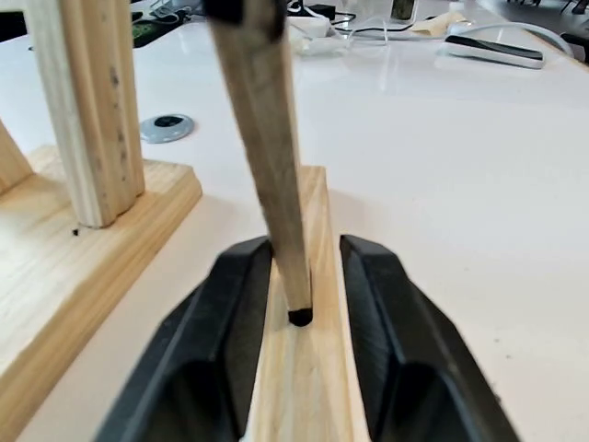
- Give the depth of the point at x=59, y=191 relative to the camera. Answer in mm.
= 177
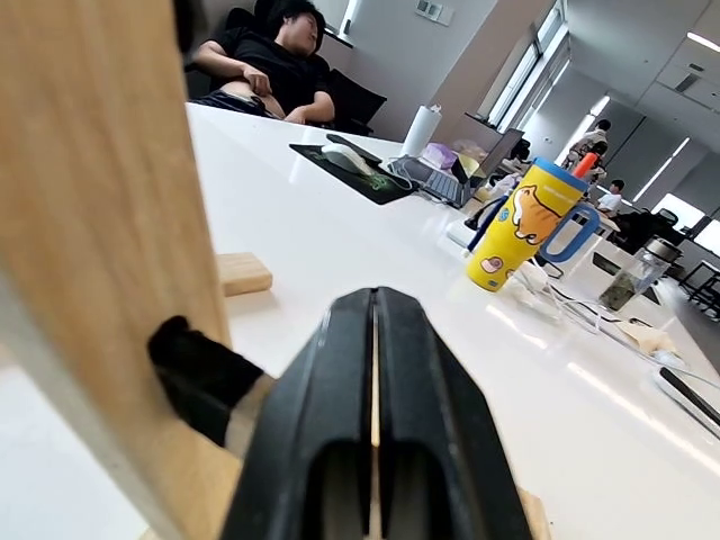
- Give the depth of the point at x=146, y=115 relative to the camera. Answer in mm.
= 71
